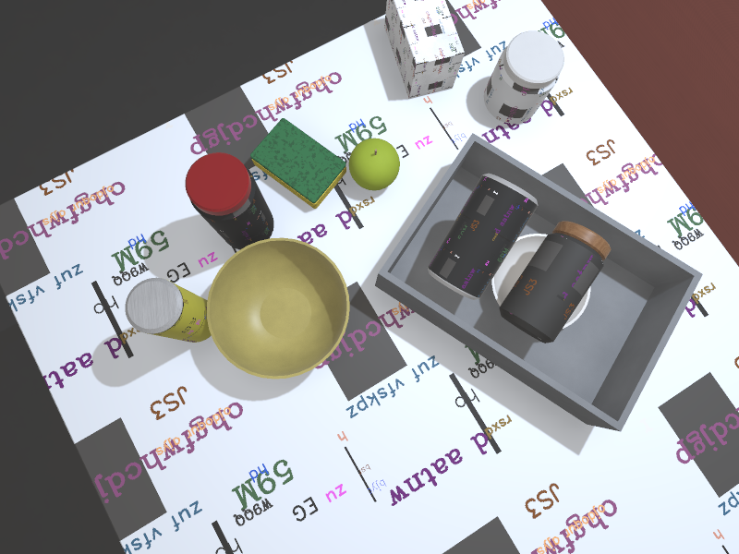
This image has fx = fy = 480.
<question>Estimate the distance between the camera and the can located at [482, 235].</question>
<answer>~19.2 in.</answer>
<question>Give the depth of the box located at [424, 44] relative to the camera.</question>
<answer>~22.9 in.</answer>
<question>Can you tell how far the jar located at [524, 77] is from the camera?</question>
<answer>~21.9 in.</answer>
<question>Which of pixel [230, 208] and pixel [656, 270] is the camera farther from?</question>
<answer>Pixel [656, 270].</answer>
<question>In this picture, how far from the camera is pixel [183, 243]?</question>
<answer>~23.6 in.</answer>
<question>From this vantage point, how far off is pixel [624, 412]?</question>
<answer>~19.9 in.</answer>
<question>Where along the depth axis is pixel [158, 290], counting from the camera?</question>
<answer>~17.8 in.</answer>
